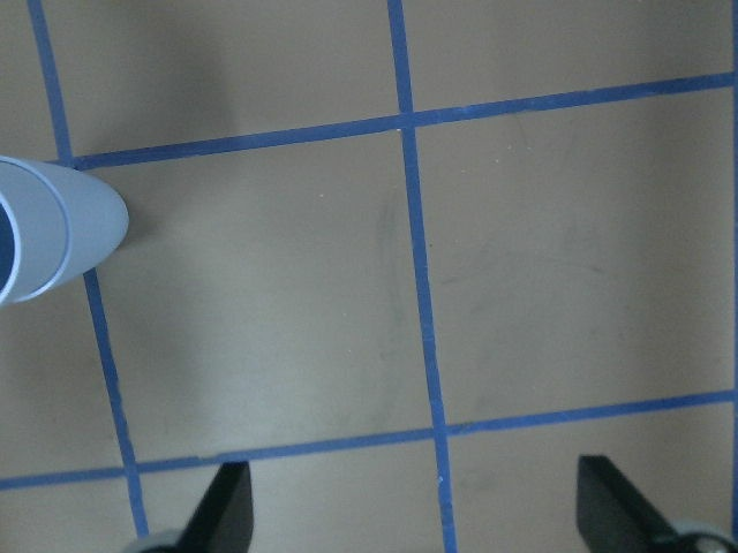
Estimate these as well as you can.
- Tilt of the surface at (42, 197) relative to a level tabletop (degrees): 89°
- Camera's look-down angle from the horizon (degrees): 79°
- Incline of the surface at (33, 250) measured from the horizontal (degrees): 90°
